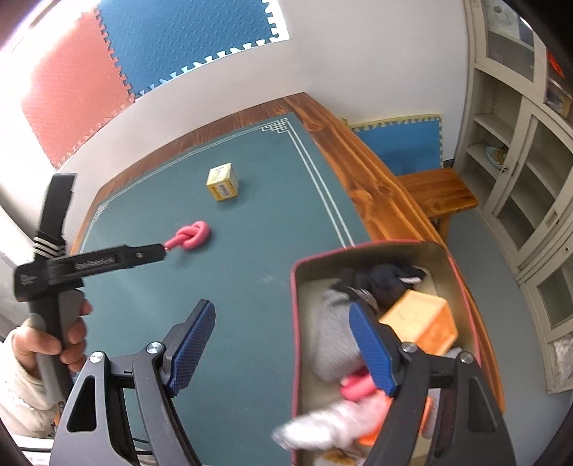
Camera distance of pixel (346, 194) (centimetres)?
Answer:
33.7
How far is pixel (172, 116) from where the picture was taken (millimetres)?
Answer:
638
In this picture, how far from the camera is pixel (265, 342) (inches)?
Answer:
9.5
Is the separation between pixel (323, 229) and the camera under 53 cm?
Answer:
yes
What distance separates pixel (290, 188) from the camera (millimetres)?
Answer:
374
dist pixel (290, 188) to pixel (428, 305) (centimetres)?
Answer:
28.8
